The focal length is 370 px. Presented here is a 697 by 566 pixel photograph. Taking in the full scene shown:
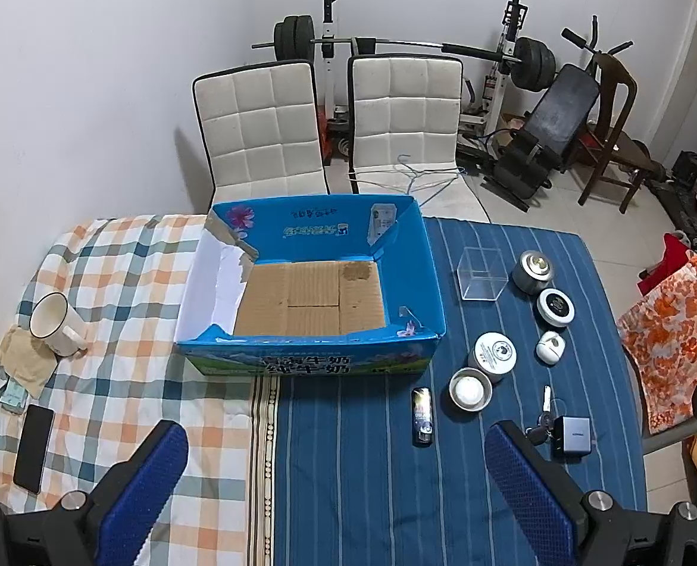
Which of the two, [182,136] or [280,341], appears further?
[182,136]

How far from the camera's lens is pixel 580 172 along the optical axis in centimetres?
211.1

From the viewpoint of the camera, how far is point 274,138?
116.5 cm

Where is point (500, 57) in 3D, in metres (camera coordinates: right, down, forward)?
(0.835, -1.254, 1.607)

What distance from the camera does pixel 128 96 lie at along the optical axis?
82.3cm

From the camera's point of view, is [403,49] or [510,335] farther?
[403,49]

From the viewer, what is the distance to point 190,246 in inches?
25.74

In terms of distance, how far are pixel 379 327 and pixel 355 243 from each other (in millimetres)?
155

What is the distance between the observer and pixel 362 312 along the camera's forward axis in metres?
0.564

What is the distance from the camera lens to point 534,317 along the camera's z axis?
0.567m

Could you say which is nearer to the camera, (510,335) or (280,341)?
(280,341)

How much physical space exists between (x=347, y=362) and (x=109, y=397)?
0.385 metres

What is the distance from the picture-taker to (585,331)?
54.9 cm

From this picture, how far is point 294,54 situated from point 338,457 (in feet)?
5.930

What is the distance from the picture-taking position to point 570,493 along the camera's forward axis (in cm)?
6.8

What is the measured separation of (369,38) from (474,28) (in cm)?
70.9

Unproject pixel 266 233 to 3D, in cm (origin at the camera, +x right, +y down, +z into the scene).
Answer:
(-13.4, -8.4, 59.5)

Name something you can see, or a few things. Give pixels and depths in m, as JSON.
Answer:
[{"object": "box", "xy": [314, 292], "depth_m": 0.590}]
